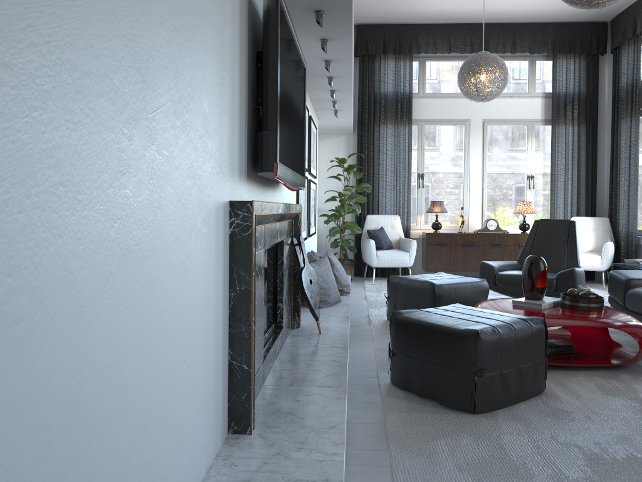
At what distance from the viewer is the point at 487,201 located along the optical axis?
7.32 m

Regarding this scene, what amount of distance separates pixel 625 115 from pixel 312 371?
5.73 meters

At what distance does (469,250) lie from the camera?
22.4 ft

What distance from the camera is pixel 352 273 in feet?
24.3

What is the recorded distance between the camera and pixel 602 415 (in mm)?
2424

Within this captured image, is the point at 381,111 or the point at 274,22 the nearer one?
the point at 274,22

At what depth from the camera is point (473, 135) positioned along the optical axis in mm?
7293

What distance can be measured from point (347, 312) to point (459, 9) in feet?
14.6

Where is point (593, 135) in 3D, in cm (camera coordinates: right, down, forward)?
(348, -106, 711)

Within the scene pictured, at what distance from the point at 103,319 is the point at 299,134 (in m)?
2.12

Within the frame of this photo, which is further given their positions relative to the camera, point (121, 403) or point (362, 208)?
point (362, 208)

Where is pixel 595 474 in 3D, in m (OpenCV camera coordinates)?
(0.93, 0.87, 1.88)

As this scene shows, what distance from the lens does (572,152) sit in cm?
712

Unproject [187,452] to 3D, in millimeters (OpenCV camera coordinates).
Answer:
(-330, 578, 1376)

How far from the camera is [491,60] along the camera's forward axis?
5.59 m

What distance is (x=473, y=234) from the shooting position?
6828 mm

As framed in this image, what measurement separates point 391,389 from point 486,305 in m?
1.11

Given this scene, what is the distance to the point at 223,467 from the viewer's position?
1.59 metres

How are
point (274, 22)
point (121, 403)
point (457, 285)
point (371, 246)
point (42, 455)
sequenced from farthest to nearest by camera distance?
point (371, 246) → point (457, 285) → point (274, 22) → point (121, 403) → point (42, 455)

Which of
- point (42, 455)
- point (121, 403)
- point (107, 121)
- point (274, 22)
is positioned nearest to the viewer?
point (42, 455)

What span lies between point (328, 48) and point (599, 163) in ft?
17.0

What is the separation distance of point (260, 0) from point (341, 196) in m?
4.31

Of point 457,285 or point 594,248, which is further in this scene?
point 594,248
